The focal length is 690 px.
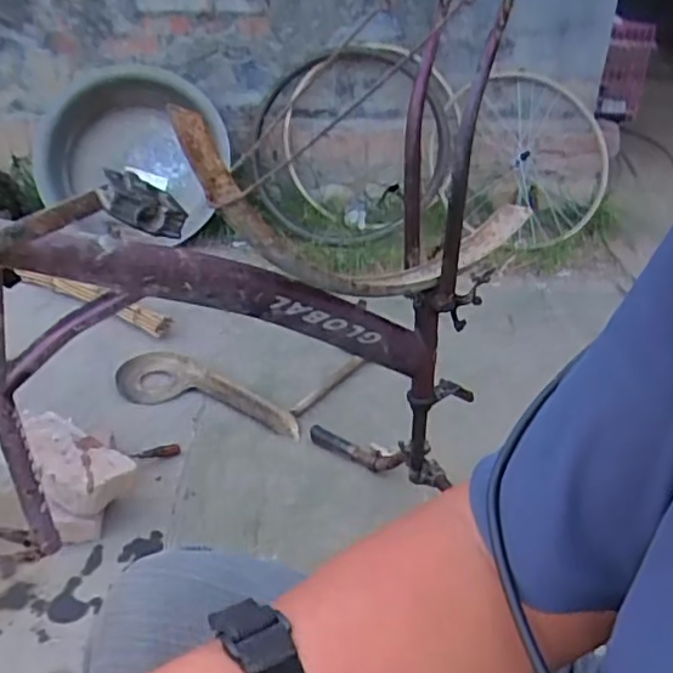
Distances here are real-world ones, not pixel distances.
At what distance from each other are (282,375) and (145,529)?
478 millimetres

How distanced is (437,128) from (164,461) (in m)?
1.065

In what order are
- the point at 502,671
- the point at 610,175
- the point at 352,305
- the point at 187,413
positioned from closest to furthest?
the point at 502,671
the point at 352,305
the point at 187,413
the point at 610,175

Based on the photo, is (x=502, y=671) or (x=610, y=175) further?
(x=610, y=175)

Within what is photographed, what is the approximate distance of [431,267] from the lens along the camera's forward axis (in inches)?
35.80

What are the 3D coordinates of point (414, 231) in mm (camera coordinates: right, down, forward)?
(104, -140, 922)

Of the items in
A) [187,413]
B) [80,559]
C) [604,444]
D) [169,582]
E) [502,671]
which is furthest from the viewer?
[187,413]

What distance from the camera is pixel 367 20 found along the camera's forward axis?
1525 mm

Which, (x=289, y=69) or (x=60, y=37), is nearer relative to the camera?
(x=289, y=69)

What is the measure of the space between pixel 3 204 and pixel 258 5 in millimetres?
848

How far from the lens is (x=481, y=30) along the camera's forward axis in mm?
1629

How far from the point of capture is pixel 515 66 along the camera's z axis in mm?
1657

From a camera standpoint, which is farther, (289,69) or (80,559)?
(289,69)

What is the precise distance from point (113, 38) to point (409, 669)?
2.062 metres

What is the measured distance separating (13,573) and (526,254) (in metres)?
1.410

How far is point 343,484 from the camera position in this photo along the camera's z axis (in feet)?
3.980

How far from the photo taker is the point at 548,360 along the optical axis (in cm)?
151.5

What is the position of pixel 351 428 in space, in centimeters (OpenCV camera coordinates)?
(3.0, 18.0, 135.8)

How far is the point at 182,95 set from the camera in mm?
1877

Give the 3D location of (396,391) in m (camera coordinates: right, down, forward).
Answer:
(0.121, 0.112, 1.397)

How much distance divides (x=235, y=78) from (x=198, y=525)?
113.3 centimetres

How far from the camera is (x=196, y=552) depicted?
0.480 meters

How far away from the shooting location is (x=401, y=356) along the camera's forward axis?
0.945 metres
